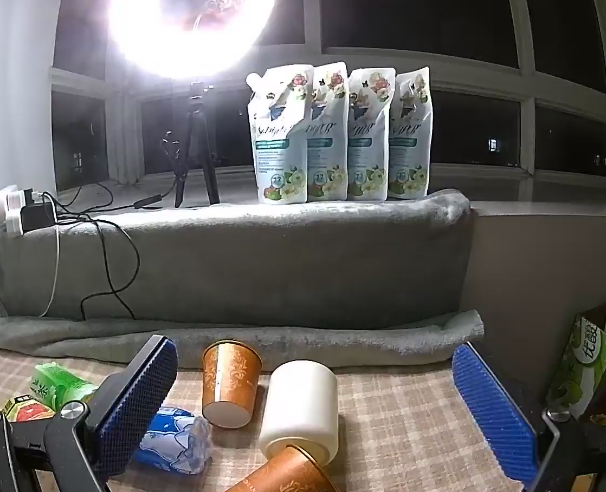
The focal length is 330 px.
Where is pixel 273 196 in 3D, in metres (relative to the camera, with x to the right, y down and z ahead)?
(-0.046, -0.077, 0.514)

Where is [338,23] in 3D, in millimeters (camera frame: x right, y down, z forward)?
(122, -800, 1004)

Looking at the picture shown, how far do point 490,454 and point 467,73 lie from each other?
1.246 meters

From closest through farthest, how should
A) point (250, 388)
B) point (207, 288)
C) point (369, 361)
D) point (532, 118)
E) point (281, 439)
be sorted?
1. point (281, 439)
2. point (250, 388)
3. point (369, 361)
4. point (207, 288)
5. point (532, 118)

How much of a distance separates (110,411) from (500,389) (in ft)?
0.339

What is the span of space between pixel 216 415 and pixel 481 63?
1.371 meters

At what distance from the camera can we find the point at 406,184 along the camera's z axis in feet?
1.705

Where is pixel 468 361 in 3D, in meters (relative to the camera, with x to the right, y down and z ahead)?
(0.054, 0.038, 0.095)

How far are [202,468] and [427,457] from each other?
21.3 cm

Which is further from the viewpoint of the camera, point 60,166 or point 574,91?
point 574,91

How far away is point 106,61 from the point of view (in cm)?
93.7

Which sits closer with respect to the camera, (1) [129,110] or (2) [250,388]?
(2) [250,388]

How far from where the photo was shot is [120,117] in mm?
1020

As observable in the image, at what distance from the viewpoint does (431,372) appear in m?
0.382

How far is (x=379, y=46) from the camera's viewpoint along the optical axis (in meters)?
1.032

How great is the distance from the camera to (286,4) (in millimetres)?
970

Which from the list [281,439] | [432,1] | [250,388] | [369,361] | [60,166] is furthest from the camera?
[432,1]

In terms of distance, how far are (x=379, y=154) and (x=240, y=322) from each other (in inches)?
12.87

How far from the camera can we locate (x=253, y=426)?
1.055 ft

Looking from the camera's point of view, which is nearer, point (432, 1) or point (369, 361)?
point (369, 361)

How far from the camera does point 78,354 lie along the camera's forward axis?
1.332 ft

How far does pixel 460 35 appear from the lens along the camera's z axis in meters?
1.006

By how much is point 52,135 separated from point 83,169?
311mm
